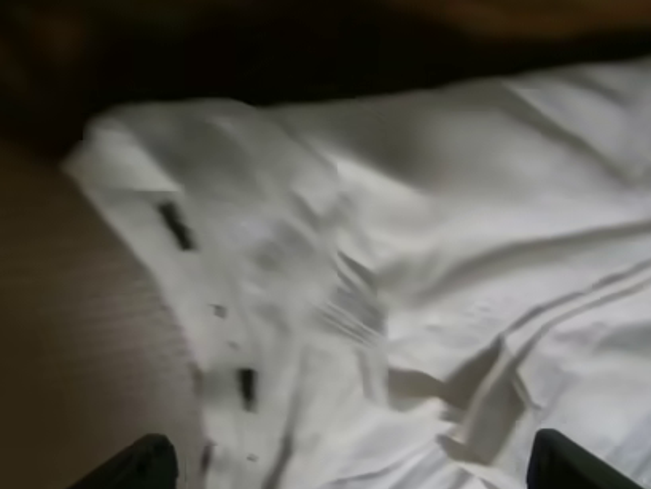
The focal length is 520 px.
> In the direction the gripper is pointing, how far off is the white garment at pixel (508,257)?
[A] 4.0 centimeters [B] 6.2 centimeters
[B] 6.2 centimeters
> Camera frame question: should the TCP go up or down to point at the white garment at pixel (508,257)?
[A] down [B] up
[B] up
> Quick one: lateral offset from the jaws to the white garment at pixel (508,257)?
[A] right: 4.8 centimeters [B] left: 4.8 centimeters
[A] right: 4.8 centimeters
